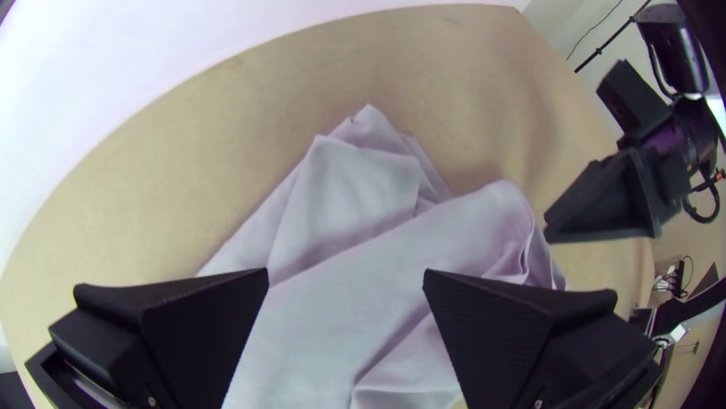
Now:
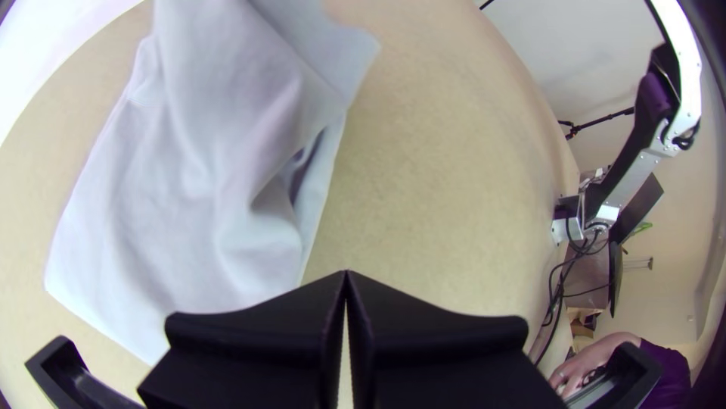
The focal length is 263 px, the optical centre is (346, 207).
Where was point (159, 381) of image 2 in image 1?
on the gripper
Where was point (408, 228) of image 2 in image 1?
hidden
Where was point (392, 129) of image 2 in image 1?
hidden
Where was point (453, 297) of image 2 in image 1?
out of view
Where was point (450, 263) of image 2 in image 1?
hidden
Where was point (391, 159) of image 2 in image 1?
hidden
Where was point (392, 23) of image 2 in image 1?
[526, 126]
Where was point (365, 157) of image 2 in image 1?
hidden
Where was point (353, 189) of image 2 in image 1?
hidden
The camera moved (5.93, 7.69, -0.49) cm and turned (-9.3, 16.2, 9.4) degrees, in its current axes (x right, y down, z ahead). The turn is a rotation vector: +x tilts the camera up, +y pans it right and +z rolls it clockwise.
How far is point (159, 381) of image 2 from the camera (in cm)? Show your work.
In image 1: it moves with the camera, so can't triangulate
Depth by eye ≈ 2.8 cm
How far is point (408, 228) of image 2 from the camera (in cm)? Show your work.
In image 1: hidden, so can't triangulate
Depth by eye ≈ 24.6 cm
